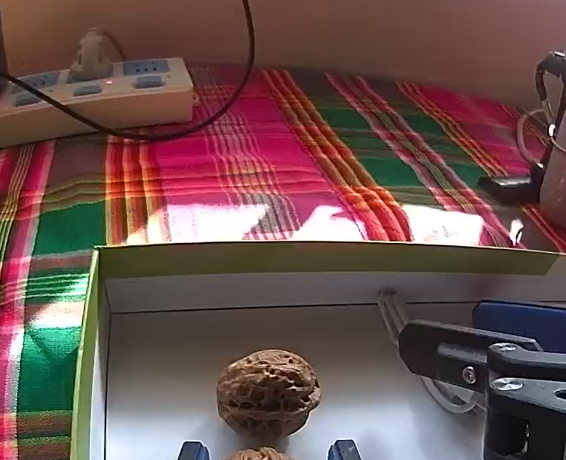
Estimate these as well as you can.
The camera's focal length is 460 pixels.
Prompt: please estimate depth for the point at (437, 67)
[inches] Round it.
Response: 18 in

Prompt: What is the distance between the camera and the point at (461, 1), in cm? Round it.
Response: 42 cm

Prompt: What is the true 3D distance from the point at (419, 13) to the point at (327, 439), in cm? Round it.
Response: 43 cm

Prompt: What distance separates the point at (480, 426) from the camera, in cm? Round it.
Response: 15 cm

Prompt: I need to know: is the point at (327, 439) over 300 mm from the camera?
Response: Nope

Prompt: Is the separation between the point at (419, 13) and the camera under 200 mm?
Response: Nope

